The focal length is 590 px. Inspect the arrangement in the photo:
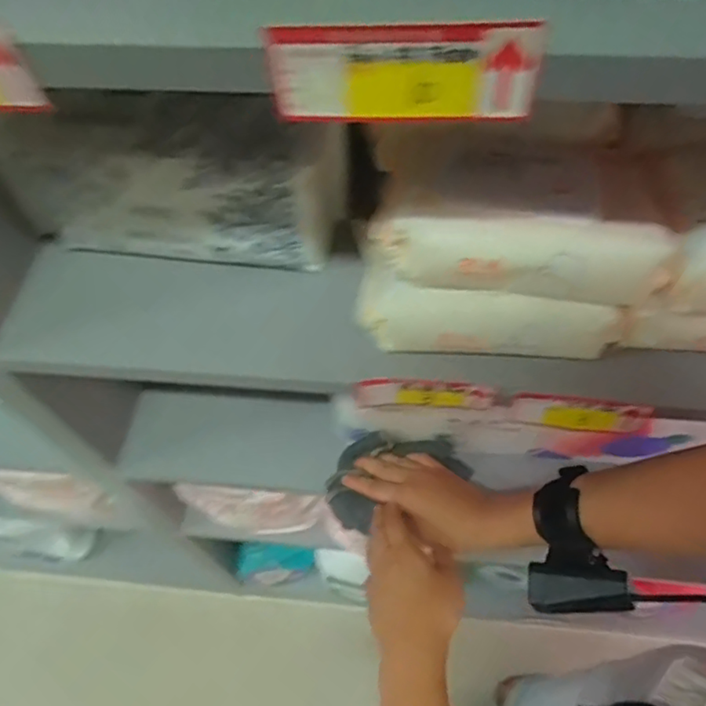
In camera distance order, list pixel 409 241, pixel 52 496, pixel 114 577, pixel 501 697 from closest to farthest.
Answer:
pixel 409 241 → pixel 52 496 → pixel 501 697 → pixel 114 577

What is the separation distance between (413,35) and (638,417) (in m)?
0.307

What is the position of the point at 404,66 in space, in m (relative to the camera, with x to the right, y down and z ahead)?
(0.018, -0.098, 0.203)

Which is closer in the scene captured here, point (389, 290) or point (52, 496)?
point (389, 290)

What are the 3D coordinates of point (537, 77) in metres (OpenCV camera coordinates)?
(0.063, -0.094, 0.201)

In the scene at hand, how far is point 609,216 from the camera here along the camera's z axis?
33.7 cm

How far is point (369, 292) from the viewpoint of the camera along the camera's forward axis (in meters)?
0.379

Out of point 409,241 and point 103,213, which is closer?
point 409,241

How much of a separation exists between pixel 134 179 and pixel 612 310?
318 millimetres

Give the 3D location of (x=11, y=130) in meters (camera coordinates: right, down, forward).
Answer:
(-0.217, -0.141, 0.376)

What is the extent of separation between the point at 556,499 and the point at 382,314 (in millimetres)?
202

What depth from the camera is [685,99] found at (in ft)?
0.663

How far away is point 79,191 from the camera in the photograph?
40.5 centimetres

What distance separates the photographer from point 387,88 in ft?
0.691

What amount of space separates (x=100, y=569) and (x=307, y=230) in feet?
3.747

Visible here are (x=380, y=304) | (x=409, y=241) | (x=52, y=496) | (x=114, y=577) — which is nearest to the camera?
(x=409, y=241)

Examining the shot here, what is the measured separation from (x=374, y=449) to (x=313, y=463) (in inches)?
3.19

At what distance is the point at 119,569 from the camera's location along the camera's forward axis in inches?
50.58

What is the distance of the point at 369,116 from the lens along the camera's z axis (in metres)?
0.219

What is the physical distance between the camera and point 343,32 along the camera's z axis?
7.56 inches

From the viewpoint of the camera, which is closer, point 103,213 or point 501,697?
point 103,213

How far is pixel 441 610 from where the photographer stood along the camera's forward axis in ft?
1.363

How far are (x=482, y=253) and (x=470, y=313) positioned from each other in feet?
0.160
